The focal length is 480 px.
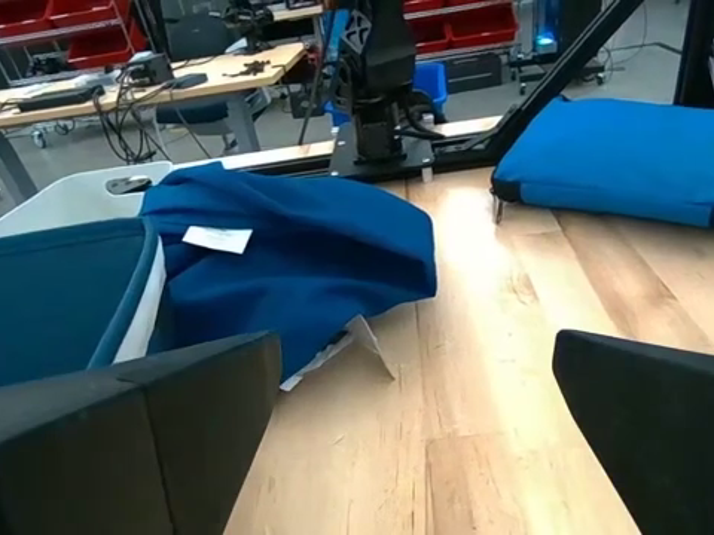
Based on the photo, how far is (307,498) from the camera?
0.258 metres

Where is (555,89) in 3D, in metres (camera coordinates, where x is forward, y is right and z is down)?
(0.530, 0.223, -0.200)

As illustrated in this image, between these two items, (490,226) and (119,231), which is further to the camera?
(490,226)

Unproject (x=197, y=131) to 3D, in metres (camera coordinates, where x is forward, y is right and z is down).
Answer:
(2.186, -0.713, -0.609)

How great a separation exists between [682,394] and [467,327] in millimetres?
278

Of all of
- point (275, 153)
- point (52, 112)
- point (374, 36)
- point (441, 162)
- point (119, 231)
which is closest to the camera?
point (119, 231)

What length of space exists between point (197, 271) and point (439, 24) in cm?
366.2

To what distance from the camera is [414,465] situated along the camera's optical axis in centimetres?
26.2

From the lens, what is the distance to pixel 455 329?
34.7 centimetres

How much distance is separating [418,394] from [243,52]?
222.1cm

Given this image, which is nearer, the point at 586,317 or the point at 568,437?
the point at 568,437

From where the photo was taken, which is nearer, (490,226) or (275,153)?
(490,226)

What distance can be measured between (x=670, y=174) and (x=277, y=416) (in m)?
0.360

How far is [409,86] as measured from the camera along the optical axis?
55.8cm

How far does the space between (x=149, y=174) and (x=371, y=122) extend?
0.859 ft

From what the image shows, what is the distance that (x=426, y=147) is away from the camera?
0.592m

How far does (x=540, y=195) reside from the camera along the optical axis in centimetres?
44.3

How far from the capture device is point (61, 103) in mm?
1825

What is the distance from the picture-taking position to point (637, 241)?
1.290ft

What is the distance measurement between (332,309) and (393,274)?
0.165 ft

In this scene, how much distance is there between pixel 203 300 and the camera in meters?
0.311

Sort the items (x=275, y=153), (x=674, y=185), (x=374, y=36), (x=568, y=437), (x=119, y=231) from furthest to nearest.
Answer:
(x=275, y=153)
(x=374, y=36)
(x=674, y=185)
(x=119, y=231)
(x=568, y=437)

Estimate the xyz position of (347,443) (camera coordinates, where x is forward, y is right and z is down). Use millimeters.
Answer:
(284, -5, 104)
